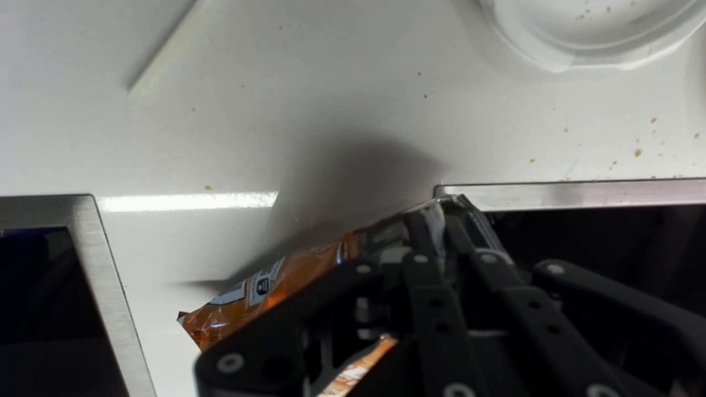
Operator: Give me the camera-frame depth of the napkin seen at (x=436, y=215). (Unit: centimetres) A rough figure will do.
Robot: 16
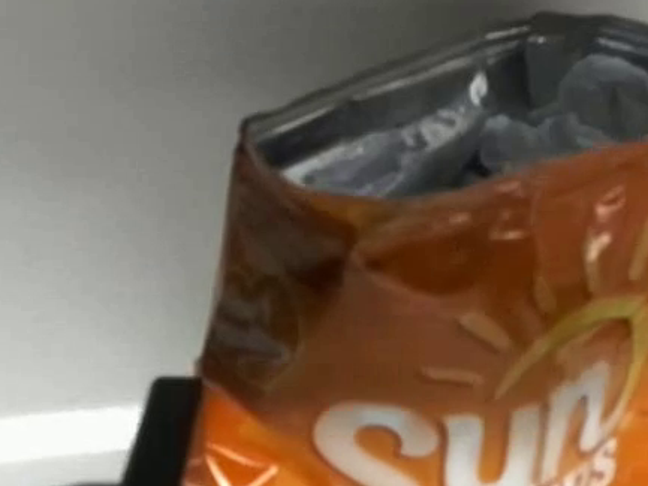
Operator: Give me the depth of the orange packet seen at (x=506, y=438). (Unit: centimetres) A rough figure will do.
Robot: 15
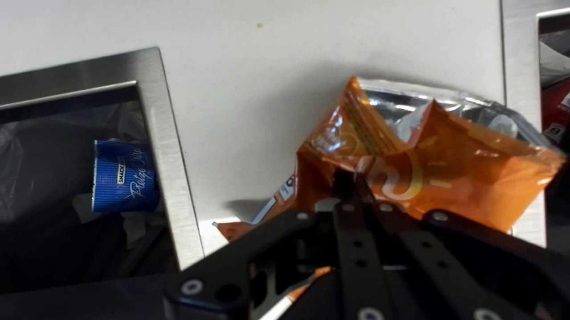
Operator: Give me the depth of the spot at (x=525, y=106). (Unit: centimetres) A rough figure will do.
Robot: 18
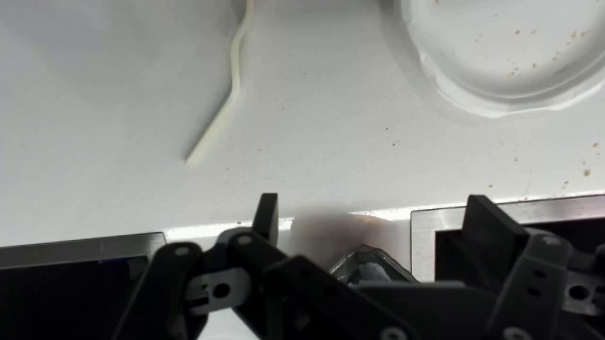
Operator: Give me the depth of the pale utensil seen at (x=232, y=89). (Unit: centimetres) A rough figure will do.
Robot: 22
